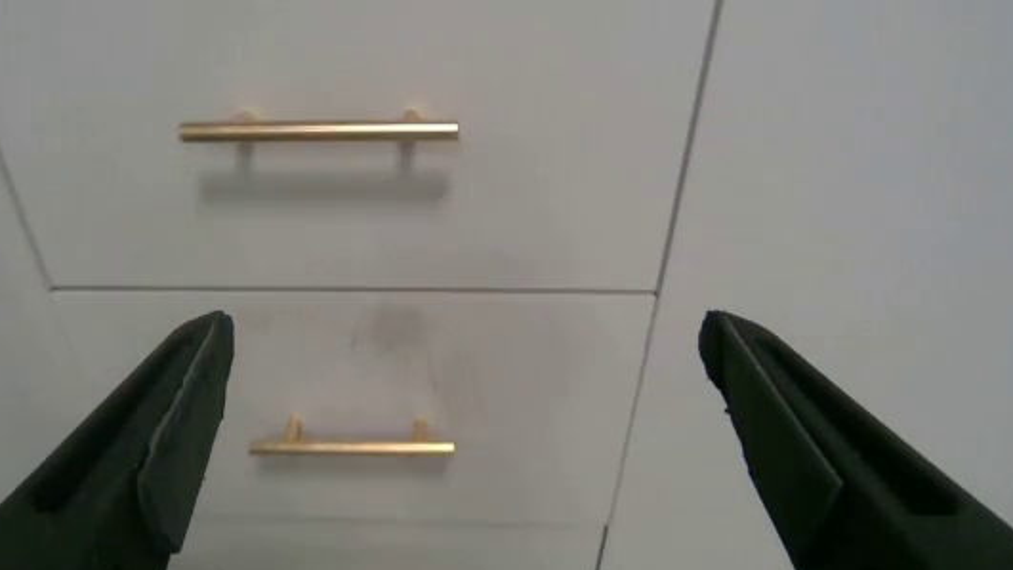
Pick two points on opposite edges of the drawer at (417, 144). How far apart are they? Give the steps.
True size ≈ 38.0 cm
Edge pixels: (0, 144), (682, 144)
Apparent size = 682 - 0 = 682 px
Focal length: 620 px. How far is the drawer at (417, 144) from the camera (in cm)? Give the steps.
Distance = focal length * true size / apparent size = 620 * 38.0 / 682 = 34.5 cm
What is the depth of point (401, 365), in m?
0.43
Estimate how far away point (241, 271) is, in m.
0.39
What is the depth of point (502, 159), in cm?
34.3
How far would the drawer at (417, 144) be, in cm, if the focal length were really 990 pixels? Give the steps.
Distance = focal length * true size / apparent size = 990 * 38.0 / 682 = 55.2 cm
